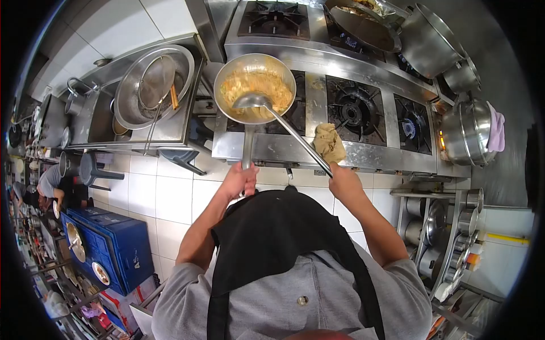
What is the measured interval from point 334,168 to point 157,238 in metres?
1.716

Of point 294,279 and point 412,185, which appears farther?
point 412,185

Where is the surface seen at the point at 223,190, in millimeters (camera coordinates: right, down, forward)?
(-134, 61, 455)

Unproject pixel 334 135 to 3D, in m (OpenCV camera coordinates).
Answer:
(0.240, -0.126, 0.640)

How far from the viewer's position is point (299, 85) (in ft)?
2.212

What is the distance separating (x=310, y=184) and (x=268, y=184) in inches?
14.65

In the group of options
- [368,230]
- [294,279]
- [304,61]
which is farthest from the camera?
[304,61]

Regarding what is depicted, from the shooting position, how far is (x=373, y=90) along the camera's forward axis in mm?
693

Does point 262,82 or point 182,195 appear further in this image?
point 182,195

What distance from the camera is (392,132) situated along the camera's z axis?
0.677 m

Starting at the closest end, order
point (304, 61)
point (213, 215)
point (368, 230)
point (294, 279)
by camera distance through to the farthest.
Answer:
point (294, 279), point (368, 230), point (213, 215), point (304, 61)

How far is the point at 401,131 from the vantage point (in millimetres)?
686

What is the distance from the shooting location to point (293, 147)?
0.663 metres

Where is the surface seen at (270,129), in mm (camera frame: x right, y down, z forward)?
(-8, -143, 652)

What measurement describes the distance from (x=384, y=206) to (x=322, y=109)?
4.262 feet

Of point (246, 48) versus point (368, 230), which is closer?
point (368, 230)

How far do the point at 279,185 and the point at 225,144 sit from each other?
33.34 inches

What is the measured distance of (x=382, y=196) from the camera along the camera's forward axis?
144.8cm

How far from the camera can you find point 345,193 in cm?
41.2

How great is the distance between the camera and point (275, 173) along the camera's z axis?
1405 millimetres

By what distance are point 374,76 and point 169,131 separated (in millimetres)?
979

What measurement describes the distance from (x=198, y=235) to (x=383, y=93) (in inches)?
38.21

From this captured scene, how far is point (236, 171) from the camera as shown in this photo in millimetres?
463
